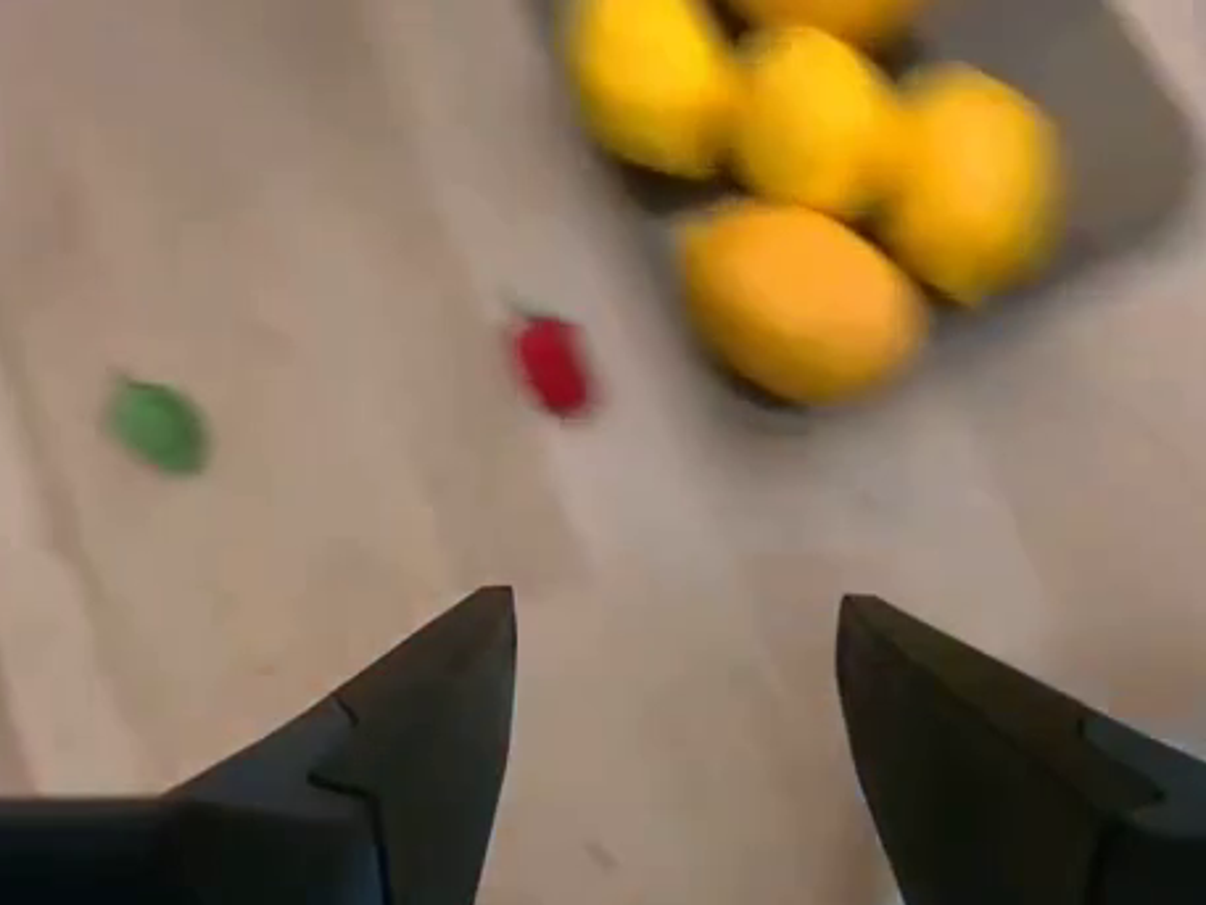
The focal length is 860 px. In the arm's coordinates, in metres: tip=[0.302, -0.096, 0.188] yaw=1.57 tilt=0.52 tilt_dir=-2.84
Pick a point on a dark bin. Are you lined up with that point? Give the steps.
Dark bin: at (1130, 186)
Where the gripper would land: (731, 608)
Gap right in the picture ≈ 0.118 m
Gap up in the picture ≈ 0.121 m
Picture right, in the arm's axes = (cos(yaw), sin(yaw)) = (cos(1.57), sin(1.57)) = (0.001, 1.000)
Picture up, in the arm's axes = (-sin(yaw), cos(yaw)) = (-1.000, 0.001)
Move = gap right * picture right + gap up * picture up = 0.118 * (0.001, 1.000) + 0.121 * (-1.000, 0.001) = (-0.121, 0.118) m
Target = tip + move = (0.302, -0.096) + (-0.121, 0.118) = (0.181, 0.022) m
Length of the move = sqrt((-0.121)^2 + 0.118^2) = 0.169 m
Lined up (within 0.02 m)? 0.169 >= 0.02, so no
